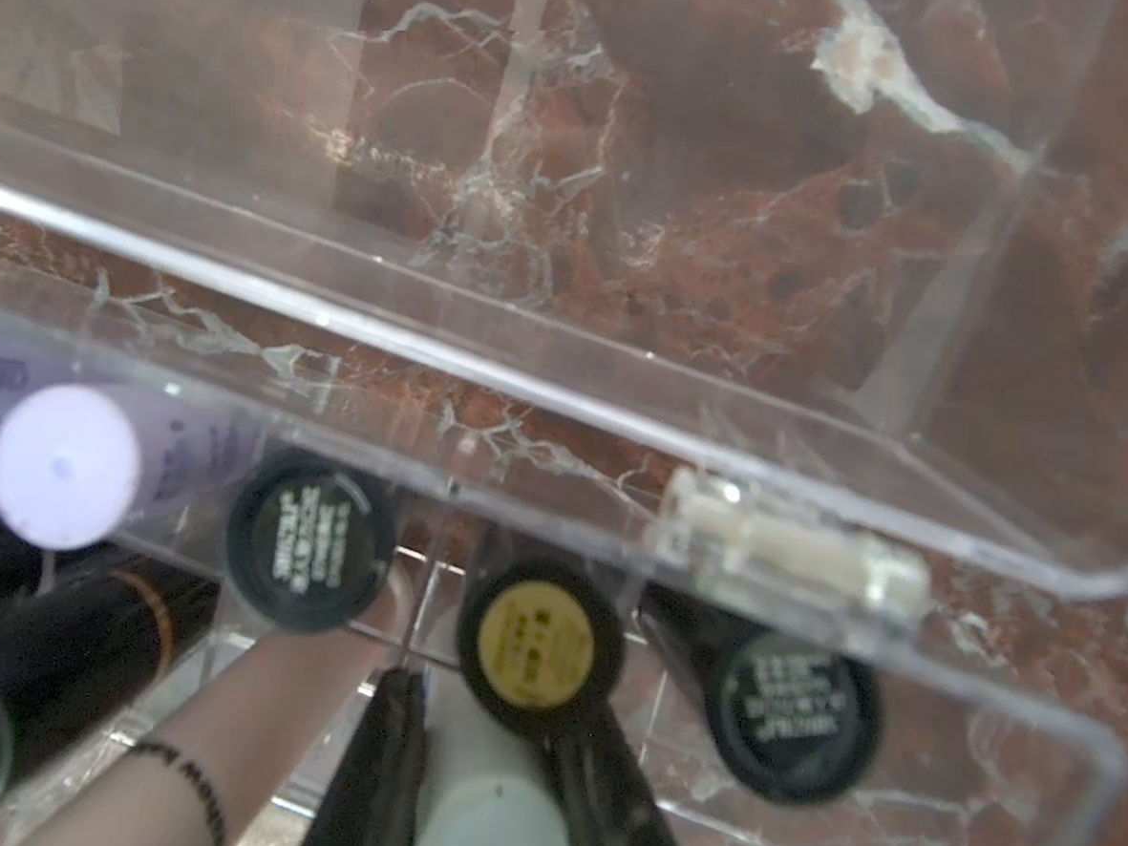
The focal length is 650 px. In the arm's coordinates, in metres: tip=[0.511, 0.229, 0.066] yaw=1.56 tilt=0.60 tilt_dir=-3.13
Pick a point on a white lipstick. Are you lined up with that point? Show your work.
White lipstick: at (490, 832)
Going straight down, the gripper lands at: (486, 695)
Error right in the picture ≈ 0.001 m
Error up in the picture ≈ -0.002 m
Picture right, in the arm's axes = (cos(yaw), sin(yaw)) = (cos(1.56), sin(1.56)) = (0.011, 1.000)
Picture up, in the arm's axes = (-sin(yaw), cos(yaw)) = (-1.000, 0.011)
Move = error right · picture right + error up · picture up = 0.001 · (0.011, 1.000) + (-0.002) · (-1.000, 0.011) = (0.002, 0.001) m
New position = tip + move = (0.511, 0.229) + (0.002, 0.001) = (0.513, 0.230) m
Length of the move = √(0.002² + 0.001²) = 0.002 m
Lined up (within 0.02 m)? 0.002 < 0.02, so yes
